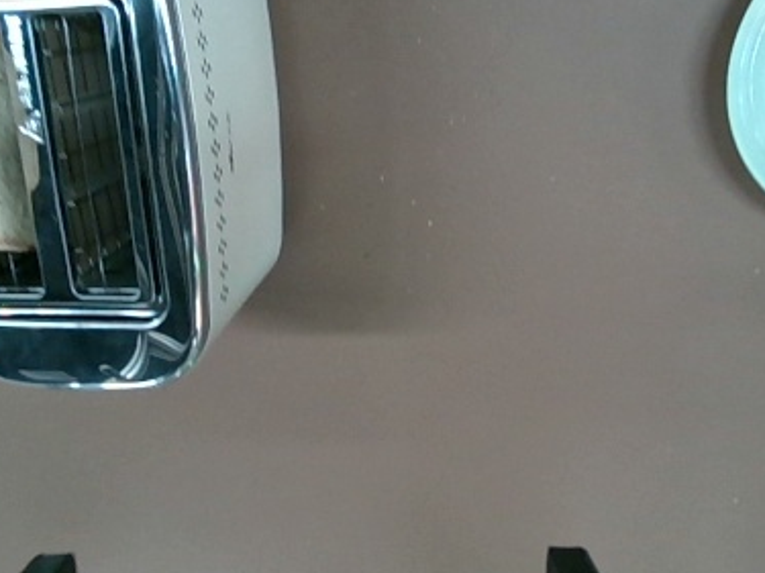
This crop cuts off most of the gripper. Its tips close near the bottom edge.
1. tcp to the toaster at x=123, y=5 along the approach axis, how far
Roughly 8.0 in ahead of the tips.
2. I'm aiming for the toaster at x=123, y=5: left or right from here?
The answer is left.
